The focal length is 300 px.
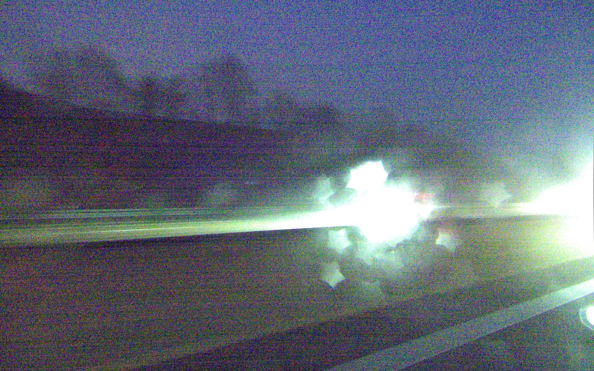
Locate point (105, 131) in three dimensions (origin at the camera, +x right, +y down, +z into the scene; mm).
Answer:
(-20949, -5804, 32845)

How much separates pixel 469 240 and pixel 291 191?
101ft

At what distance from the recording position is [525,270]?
5766 millimetres

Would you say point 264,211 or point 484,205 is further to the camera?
point 264,211

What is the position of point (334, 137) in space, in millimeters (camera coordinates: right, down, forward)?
(5990, -8153, 51015)

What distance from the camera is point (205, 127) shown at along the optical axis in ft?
134

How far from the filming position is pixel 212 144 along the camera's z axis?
38.5 metres

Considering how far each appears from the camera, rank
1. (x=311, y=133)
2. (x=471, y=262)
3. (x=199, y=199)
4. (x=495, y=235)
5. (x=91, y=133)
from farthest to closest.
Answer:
1. (x=311, y=133)
2. (x=91, y=133)
3. (x=199, y=199)
4. (x=495, y=235)
5. (x=471, y=262)

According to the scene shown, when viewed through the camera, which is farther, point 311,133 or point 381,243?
point 311,133

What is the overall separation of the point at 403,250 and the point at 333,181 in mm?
32920

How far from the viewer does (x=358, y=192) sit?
37601 mm

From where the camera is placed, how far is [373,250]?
4.13 m

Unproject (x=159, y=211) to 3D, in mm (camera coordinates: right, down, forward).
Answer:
(-10746, 1754, 23466)

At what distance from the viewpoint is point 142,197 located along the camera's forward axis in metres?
26.8

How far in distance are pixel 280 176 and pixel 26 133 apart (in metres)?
25.5

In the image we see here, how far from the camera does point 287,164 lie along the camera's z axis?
3969cm

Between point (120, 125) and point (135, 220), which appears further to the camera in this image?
point (120, 125)

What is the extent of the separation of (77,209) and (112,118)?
1826 centimetres

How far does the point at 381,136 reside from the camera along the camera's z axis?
2263 inches

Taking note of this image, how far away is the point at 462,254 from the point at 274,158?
3657cm

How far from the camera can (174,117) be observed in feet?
127

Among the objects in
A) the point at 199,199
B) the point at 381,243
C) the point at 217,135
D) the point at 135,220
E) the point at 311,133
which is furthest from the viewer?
the point at 311,133

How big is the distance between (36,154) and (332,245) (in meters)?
33.7
